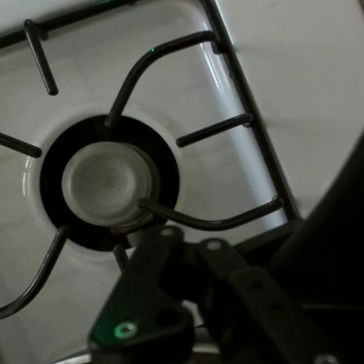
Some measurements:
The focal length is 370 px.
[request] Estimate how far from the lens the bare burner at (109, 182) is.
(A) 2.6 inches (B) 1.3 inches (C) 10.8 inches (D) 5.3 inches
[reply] (C)
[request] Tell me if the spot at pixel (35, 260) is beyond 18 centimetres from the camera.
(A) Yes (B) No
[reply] (A)
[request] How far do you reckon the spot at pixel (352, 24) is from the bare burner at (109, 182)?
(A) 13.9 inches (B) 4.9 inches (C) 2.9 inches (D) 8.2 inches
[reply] (D)
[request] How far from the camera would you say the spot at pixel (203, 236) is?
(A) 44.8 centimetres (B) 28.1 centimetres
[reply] (B)
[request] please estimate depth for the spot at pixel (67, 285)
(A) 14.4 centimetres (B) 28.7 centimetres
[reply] (B)
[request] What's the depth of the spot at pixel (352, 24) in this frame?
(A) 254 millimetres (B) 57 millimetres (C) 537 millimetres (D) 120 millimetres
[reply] (A)
